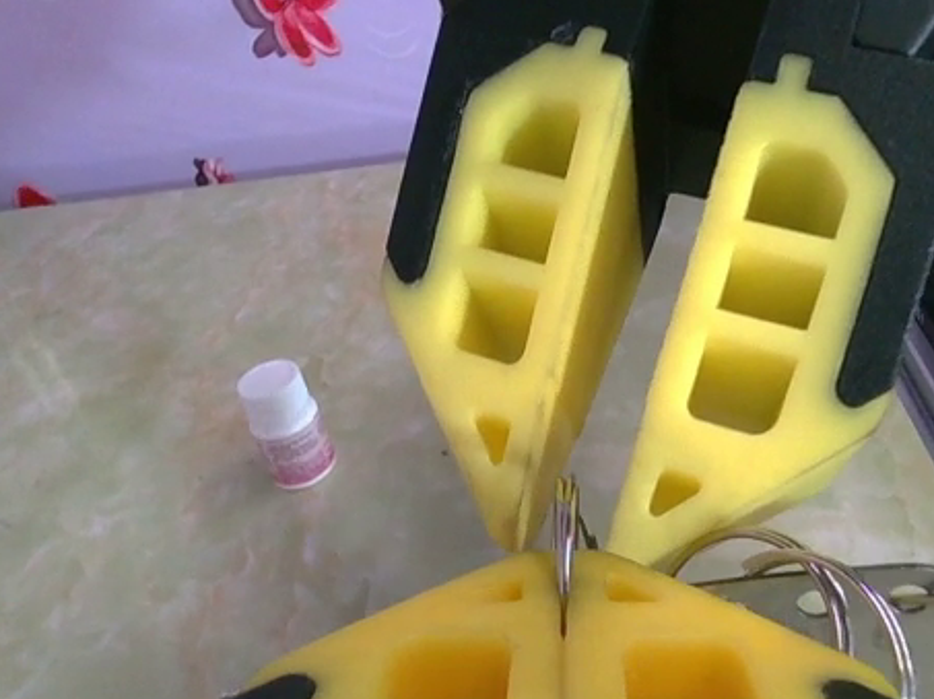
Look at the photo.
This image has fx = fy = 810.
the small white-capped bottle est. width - 2.8 centimeters
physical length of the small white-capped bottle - 5.6 centimeters
